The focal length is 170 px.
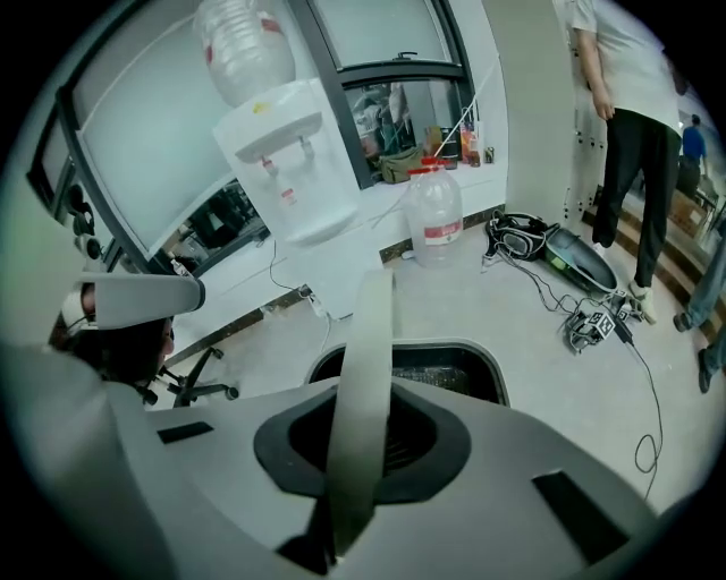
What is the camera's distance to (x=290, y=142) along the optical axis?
34.1 centimetres

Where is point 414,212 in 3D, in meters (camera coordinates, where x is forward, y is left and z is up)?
(0.699, -0.211, 0.352)

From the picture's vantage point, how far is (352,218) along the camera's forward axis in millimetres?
512

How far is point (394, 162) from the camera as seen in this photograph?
30.57 inches

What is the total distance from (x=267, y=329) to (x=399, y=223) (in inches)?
38.98

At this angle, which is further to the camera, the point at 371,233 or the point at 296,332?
the point at 296,332

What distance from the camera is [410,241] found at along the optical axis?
98.7 centimetres

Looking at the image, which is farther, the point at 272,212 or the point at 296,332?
the point at 296,332

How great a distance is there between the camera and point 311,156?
1.280 ft

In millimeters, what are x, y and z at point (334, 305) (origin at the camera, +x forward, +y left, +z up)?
(750, 145, -59)

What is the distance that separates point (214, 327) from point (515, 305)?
1.715 m

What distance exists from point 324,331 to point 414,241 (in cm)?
64.9

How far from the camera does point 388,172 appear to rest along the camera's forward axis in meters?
0.831

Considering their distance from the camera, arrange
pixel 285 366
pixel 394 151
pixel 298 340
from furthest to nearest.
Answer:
1. pixel 394 151
2. pixel 298 340
3. pixel 285 366

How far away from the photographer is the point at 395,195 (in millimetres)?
818

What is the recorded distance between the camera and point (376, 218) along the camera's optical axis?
84.5cm

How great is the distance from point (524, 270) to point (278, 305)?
1402 mm
